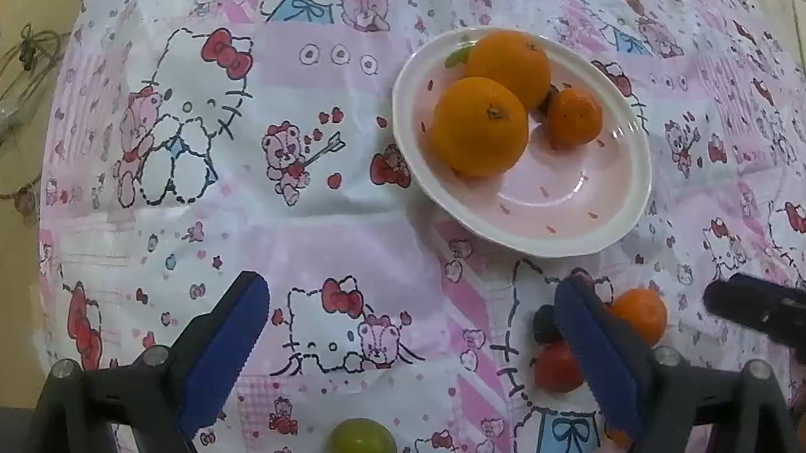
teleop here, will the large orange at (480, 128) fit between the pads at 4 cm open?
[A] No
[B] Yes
A

